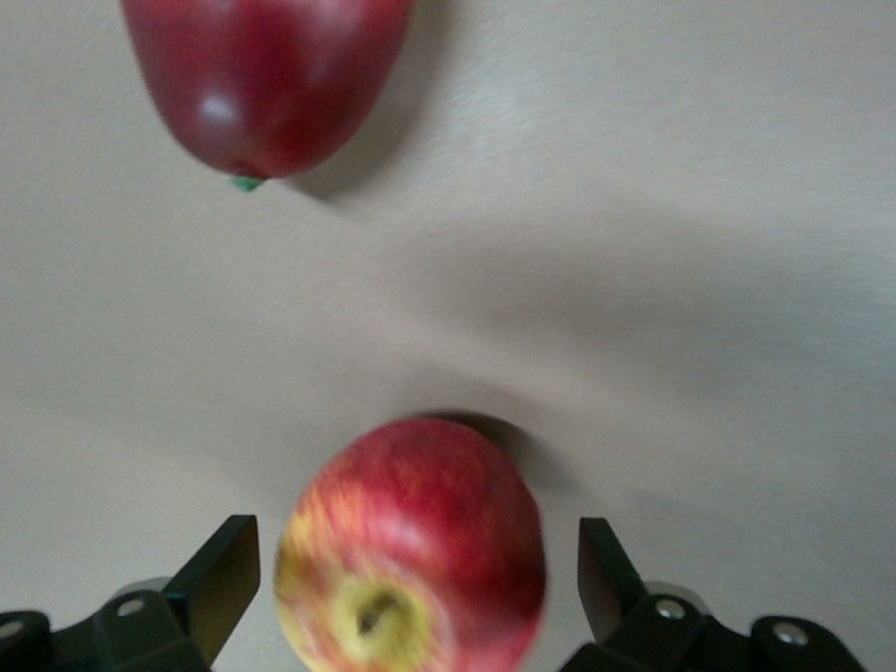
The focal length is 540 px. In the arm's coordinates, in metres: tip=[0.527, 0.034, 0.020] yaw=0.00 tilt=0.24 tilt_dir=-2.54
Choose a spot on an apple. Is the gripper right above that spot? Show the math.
Apple: at (409, 570)
Going straight down, the gripper lands at: (418, 547)
Gap right in the picture: about 0.009 m
Gap up in the picture: about 0.019 m (measured parallel to the ground, though from here the point appears below the landing spot)
Picture right, in the arm's axes = (cos(yaw), sin(yaw)) = (cos(0.00), sin(0.00)) = (1.000, 0.000)
Picture up, in the arm's axes = (-sin(yaw), cos(yaw)) = (0.000, 1.000)
Move = gap right * picture right + gap up * picture up = 0.009 * (1.000, 0.000) + 0.019 * (0.000, 1.000) = (0.009, 0.019) m
Target = tip + move = (0.527, 0.034) + (0.009, 0.019) = (0.536, 0.053) m
Length of the move = sqrt(0.009^2 + 0.019^2) = 0.021 m
Lined up (within 0.02 m)? 0.021 >= 0.02, so no
